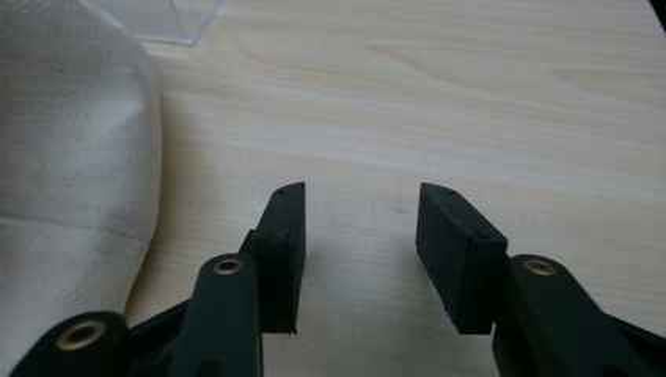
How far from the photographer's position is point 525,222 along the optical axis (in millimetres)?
115

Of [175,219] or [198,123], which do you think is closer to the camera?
[175,219]

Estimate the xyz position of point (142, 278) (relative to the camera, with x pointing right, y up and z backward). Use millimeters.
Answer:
(-61, -29, -109)

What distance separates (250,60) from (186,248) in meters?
0.095

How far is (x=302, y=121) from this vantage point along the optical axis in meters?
0.141

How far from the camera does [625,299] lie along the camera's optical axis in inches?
4.00

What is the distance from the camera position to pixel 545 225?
114 millimetres

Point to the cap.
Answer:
[71,181]

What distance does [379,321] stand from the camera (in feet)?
0.327

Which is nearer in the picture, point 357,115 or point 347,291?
point 347,291

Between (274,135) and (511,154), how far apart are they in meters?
0.092

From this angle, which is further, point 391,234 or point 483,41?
point 483,41

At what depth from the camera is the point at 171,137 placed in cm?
13.9

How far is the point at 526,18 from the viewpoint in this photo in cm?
17.1

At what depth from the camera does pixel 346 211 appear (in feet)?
0.390

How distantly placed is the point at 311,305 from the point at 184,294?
4.0cm

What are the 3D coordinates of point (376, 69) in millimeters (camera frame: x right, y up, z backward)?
(20, 54, -156)

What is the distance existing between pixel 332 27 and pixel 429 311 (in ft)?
0.463
